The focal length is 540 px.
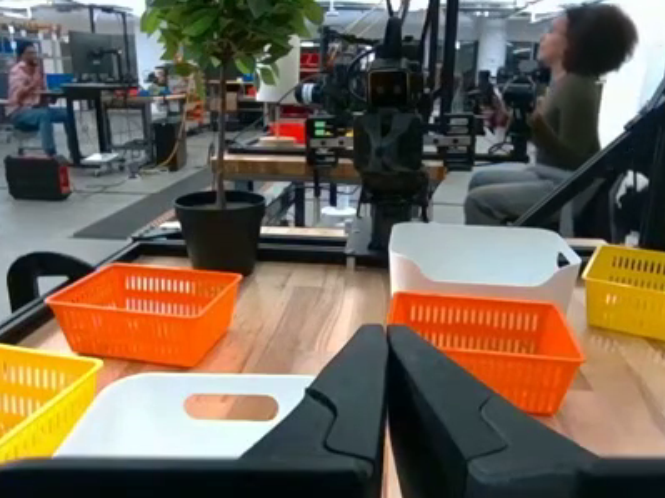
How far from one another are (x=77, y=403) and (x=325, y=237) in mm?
503

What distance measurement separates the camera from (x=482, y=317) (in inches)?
19.95

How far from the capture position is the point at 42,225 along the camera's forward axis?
383.7 cm

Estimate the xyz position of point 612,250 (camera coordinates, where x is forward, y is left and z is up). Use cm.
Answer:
(65.7, -34.6, -0.2)

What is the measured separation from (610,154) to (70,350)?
2.236 ft

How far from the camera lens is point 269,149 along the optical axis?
6.375 ft

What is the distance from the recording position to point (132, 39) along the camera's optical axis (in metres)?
4.992

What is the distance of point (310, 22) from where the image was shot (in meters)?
0.656

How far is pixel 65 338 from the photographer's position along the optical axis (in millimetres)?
543

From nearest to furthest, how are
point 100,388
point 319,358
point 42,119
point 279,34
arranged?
point 100,388 < point 319,358 < point 279,34 < point 42,119

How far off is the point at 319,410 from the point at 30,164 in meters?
5.076

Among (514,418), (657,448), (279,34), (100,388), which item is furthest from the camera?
(279,34)

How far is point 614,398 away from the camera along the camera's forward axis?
44.5 centimetres

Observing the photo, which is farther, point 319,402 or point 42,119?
point 42,119

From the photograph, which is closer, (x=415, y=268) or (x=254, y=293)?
(x=415, y=268)

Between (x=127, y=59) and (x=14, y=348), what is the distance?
518.9 centimetres

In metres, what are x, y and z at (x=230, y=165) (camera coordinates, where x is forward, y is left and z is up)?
(1.782, 0.332, 0.273)

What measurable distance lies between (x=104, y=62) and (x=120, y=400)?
5259 mm

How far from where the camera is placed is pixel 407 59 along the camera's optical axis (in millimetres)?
624

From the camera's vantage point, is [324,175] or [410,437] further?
[324,175]

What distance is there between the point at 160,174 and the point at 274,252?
4.853 metres

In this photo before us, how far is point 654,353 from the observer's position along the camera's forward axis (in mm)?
522

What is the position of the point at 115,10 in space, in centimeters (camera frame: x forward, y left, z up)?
(474.1, 188.4, 207.4)
